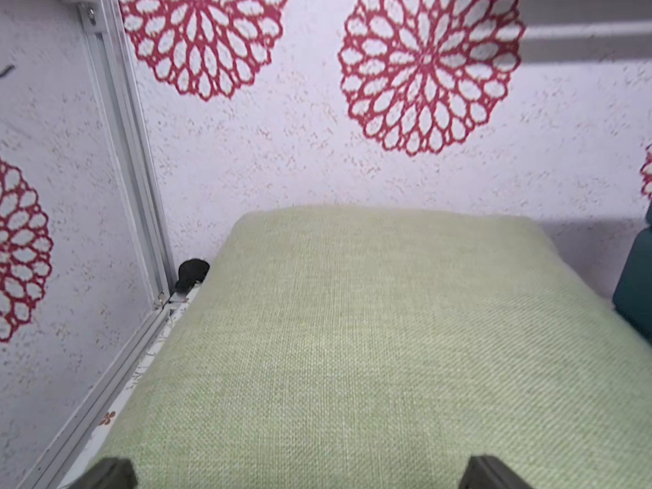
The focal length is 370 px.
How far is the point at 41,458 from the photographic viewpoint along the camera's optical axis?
0.327 meters

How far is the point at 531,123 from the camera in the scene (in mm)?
459

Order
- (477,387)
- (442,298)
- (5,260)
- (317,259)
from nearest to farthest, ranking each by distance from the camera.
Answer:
(477,387), (442,298), (317,259), (5,260)

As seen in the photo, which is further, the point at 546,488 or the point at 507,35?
the point at 507,35

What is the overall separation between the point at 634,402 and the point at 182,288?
0.489 meters

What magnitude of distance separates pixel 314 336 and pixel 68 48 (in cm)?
42.0

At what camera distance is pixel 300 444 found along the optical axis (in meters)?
0.170

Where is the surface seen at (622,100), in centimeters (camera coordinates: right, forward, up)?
(33.3, 44.3, 15.0)

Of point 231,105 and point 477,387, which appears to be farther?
point 231,105

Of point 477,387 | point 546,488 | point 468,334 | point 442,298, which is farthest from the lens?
point 442,298

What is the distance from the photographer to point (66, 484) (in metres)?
0.303

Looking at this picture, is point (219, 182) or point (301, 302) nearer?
point (301, 302)

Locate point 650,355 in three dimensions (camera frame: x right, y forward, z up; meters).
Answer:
(0.209, 0.245, -0.068)

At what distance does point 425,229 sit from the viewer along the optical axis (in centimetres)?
34.8

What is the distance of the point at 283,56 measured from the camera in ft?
1.459

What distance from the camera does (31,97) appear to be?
352 millimetres

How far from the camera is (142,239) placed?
496mm

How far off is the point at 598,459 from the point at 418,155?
368 mm

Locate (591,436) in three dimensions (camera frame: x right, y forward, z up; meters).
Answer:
(0.127, 0.177, -0.086)

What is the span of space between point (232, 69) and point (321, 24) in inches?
4.56

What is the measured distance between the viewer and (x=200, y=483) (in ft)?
0.543

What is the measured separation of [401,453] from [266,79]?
0.413m

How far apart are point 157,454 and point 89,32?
449 mm
